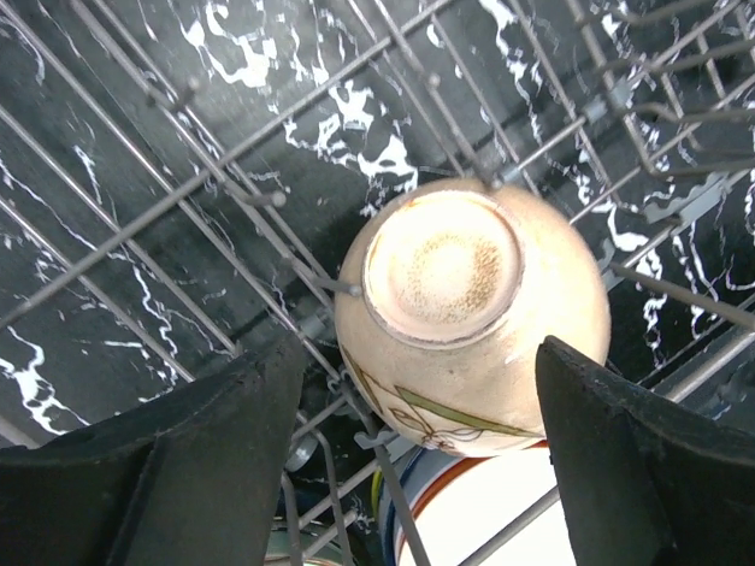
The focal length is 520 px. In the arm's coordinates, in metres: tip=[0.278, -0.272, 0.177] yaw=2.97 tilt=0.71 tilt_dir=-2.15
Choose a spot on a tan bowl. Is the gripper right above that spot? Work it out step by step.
Tan bowl: at (471, 267)
Where the gripper would land: (393, 318)
Error right in the image ≈ 0.028 m
Error up in the image ≈ 0.015 m
Image right, in the arm's axes = (cos(yaw), sin(yaw)) = (cos(2.97), sin(2.97)) = (-0.985, 0.171)
Image up, in the arm's axes = (-sin(yaw), cos(yaw)) = (-0.171, -0.985)
Move = error right · image right + error up · image up = 0.028 · (-0.985, 0.171) + 0.015 · (-0.171, -0.985) = (-0.030, -0.010) m
Goal = tip + move = (0.278, -0.272) + (-0.030, -0.010) = (0.248, -0.282) m
Distance to move = √((-0.030)² + (-0.010)²) = 0.032 m
Lined up (within 0.02 m)? 0.032 ≥ 0.02, so no
